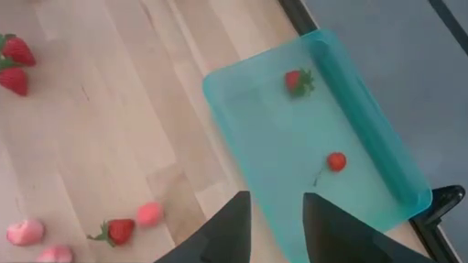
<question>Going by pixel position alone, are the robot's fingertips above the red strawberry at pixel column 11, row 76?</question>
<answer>No.</answer>
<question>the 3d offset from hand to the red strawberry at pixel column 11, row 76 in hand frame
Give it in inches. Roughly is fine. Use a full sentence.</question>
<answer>To touch the red strawberry at pixel column 11, row 76, the robot must shift its gripper 12 inches left, 1 inch up and 11 inches forward.</answer>
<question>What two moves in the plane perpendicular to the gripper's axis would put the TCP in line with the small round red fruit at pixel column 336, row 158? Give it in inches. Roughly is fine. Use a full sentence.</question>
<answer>It's 4 inches right and 3 inches down in the gripper's frame.</answer>
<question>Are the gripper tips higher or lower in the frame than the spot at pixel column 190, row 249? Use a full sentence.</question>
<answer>The gripper tips are higher in the frame.</answer>
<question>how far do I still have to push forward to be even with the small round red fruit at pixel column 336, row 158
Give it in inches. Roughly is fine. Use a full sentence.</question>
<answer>To be level with the small round red fruit at pixel column 336, row 158, the gripper must still advance 11 inches.</answer>
